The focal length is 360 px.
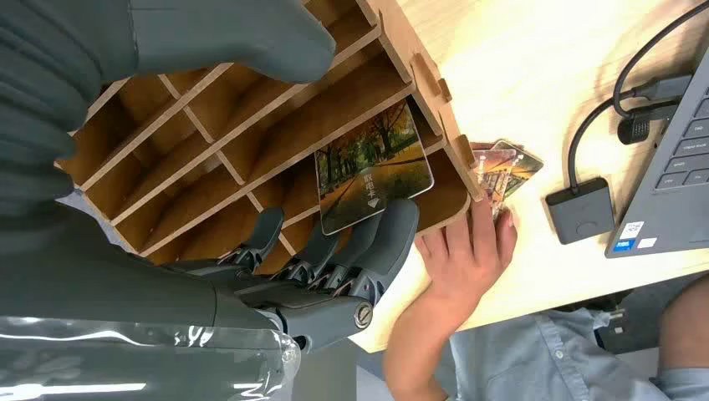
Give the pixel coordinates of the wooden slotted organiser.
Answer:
(251, 124)

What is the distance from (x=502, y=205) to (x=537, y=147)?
6.5 cm

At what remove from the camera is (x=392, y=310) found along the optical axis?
475 mm

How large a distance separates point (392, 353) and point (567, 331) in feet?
1.111

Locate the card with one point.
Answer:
(374, 164)

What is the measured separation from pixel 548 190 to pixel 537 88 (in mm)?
105

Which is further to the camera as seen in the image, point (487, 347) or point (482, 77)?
point (487, 347)

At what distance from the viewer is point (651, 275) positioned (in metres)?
0.409

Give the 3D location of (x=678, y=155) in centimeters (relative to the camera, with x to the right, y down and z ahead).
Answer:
(26.4, -4.0, 28.9)

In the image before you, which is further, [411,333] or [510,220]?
[411,333]

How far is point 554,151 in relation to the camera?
305 millimetres

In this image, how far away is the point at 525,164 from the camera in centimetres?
31.1

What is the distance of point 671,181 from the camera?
12.11 inches

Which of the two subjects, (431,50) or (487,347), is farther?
(487,347)

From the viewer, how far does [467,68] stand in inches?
10.31

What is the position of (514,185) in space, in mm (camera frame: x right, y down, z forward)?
(146, -18, 325)

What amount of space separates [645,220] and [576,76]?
17.4cm

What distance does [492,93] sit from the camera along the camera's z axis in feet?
0.898

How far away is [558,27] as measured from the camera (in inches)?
9.54
